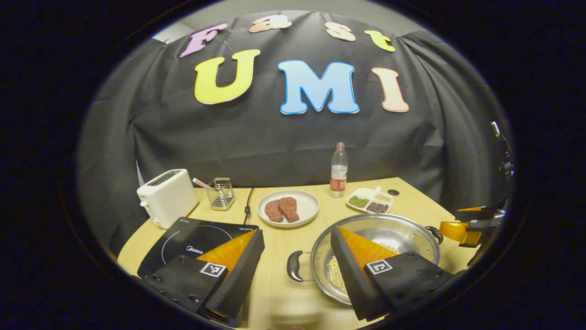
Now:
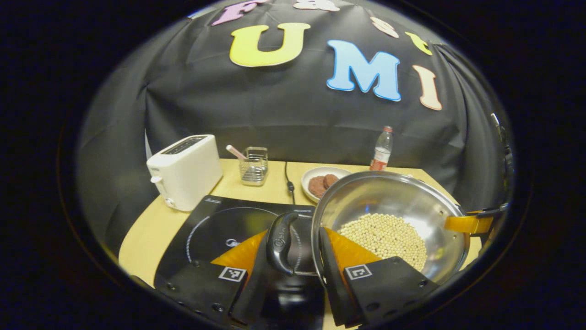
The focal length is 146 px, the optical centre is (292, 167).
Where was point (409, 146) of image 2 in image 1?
[376, 157]
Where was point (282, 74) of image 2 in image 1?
[241, 107]
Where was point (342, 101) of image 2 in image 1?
[297, 124]
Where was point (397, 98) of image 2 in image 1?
[355, 109]
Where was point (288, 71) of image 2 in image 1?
[245, 102]
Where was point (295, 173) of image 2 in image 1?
[259, 198]
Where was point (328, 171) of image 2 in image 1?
[287, 194]
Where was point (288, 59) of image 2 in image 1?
[241, 93]
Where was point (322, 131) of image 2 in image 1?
[282, 156]
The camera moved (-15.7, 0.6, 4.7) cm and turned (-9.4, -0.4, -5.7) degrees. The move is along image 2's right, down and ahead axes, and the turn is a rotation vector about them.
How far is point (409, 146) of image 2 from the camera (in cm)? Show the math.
Same point in image 1: (376, 157)
Lens distortion: too large to triangulate
Depth ≈ 56.2 cm
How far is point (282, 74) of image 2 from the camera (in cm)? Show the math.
Same point in image 1: (241, 107)
Lens distortion: too large to triangulate
Depth ≈ 45.3 cm
